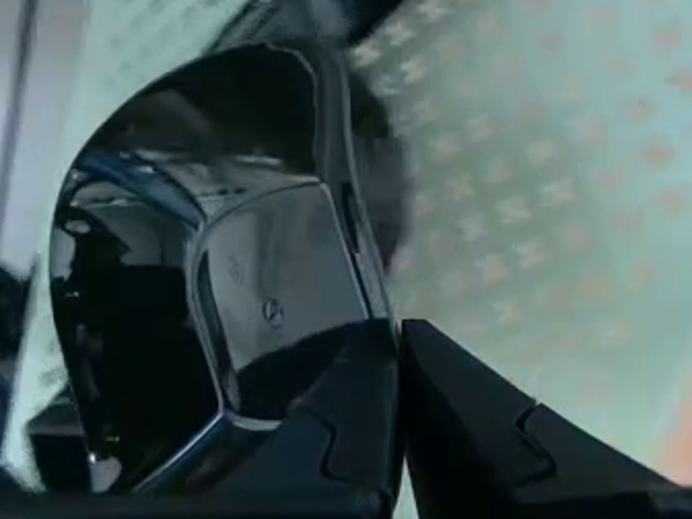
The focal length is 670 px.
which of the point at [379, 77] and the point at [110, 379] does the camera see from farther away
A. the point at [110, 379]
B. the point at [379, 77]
B
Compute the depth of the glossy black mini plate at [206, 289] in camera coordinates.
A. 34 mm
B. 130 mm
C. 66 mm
B
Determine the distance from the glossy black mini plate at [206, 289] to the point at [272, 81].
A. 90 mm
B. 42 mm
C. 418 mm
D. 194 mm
B
